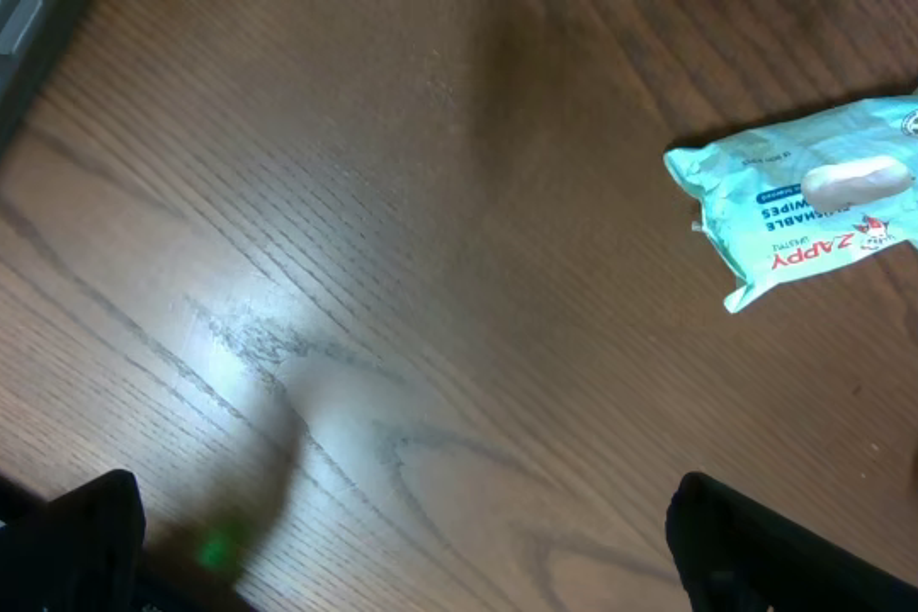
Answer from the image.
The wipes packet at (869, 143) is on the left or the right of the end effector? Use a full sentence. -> To reach the wipes packet at (869, 143), the hand has to go right.
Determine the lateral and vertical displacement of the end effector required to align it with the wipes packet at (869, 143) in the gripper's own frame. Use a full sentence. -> It's 205 mm right and 31 mm up in the gripper's frame.
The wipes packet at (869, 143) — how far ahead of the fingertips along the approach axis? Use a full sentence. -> The remaining forward travel before the fingers are even with the wipes packet at (869, 143) is 176 mm.
